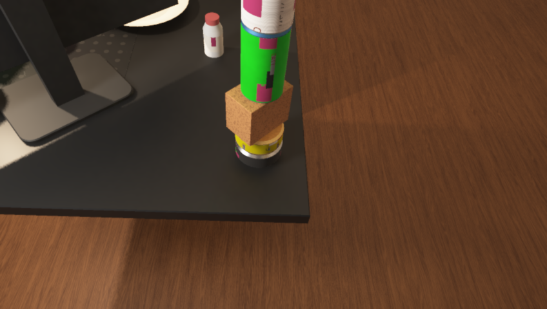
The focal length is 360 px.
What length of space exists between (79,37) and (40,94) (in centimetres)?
14.6

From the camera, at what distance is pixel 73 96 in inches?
27.71

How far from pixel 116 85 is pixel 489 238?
1690 millimetres

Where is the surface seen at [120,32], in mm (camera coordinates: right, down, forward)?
(-362, -290, 862)

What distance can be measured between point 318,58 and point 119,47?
1.71m

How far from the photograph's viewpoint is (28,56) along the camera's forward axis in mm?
619

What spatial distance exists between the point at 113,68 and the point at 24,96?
0.566ft

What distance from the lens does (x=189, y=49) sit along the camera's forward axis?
84.4cm

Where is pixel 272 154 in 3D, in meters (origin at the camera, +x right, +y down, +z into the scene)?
(-0.002, -0.001, 0.637)

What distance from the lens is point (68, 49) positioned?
2.661 feet

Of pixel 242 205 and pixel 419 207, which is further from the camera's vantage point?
pixel 419 207

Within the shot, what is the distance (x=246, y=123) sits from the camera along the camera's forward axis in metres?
0.56

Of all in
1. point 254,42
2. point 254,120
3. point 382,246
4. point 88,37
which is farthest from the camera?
point 382,246

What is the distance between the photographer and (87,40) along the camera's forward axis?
2.739 ft

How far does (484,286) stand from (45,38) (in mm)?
1734

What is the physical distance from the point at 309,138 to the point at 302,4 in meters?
1.32

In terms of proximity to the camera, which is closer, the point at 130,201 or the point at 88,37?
the point at 130,201

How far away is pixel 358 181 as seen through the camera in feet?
5.91

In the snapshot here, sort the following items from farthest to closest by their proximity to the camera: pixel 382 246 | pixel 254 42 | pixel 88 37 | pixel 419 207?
pixel 419 207 > pixel 382 246 > pixel 88 37 > pixel 254 42

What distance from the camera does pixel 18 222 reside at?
1.53m

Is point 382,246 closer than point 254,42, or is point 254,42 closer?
point 254,42

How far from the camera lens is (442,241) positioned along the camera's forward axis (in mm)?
1636

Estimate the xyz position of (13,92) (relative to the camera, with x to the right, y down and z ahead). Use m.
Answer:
(-0.505, -0.121, 0.707)
